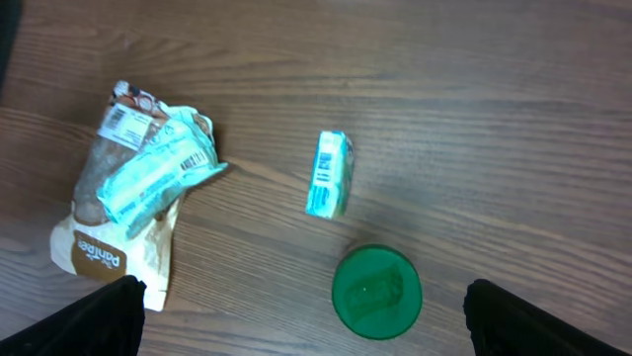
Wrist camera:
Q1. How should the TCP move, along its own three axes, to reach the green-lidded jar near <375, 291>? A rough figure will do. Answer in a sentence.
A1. The gripper should go 0.04m to the right, 0.10m down and 0.10m forward.

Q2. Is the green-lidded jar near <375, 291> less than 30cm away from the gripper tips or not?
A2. Yes

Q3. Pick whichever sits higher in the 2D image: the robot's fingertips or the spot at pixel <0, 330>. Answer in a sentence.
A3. In the 2D image, the robot's fingertips appear higher than the spot at pixel <0, 330>.

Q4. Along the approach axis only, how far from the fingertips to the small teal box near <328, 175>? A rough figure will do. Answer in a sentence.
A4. Projected onto the approach axis, the distance from the fingertips to the small teal box near <328, 175> comes to 0.18m.

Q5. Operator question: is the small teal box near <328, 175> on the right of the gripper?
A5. Yes

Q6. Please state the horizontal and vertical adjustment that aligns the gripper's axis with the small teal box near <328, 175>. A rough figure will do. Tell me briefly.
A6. The gripper should go 0.01m to the right and 0.04m down.

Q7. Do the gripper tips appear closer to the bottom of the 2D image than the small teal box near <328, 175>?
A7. Yes.

